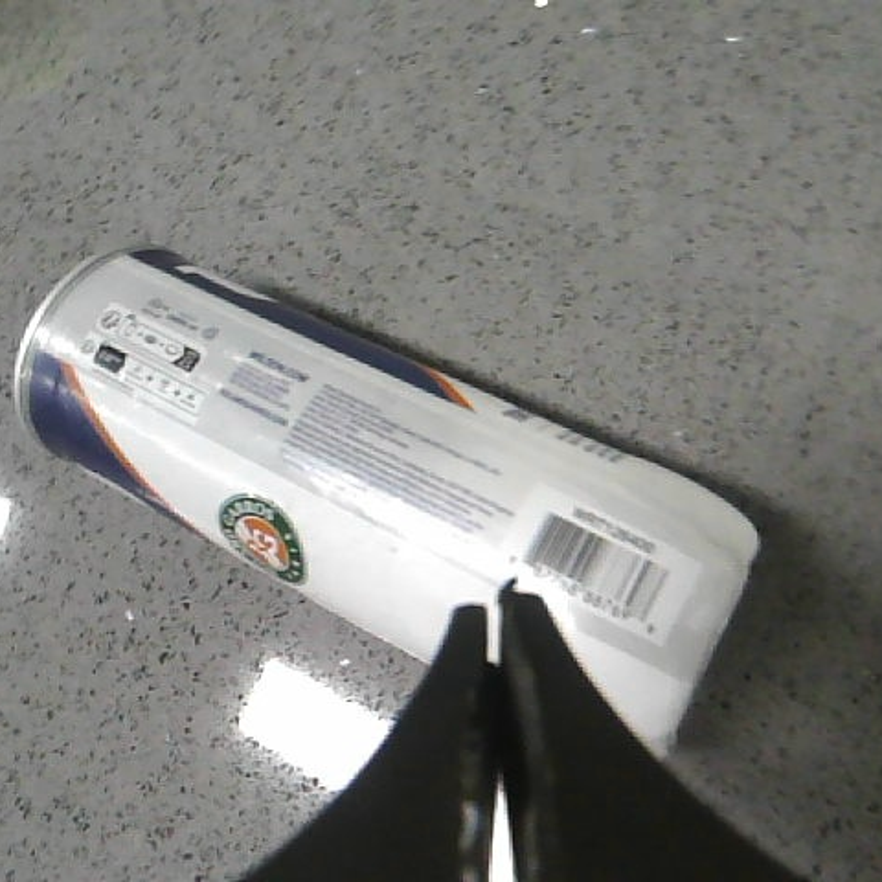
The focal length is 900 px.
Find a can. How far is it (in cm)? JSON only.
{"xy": [364, 476], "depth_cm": 22.8}
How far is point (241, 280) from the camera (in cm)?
34.0
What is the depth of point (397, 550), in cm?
22.2
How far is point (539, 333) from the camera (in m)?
0.31
